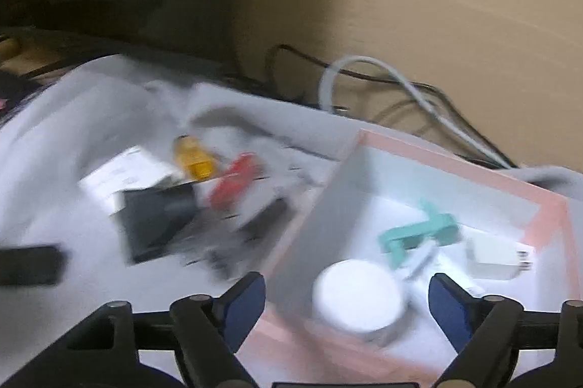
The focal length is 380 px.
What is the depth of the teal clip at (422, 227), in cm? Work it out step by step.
Physical size ≈ 6.4 cm
Edges: (380, 247), (451, 215)
Size in pixels = √((451 - 380)² + (247 - 215)²) = 78 px
Distance from the camera = focal length · physical size / size in pixels = 380 · 6.4 / 78 = 31.2 cm
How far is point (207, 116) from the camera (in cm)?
36.0
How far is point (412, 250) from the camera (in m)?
0.290
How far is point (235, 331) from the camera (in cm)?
10.0
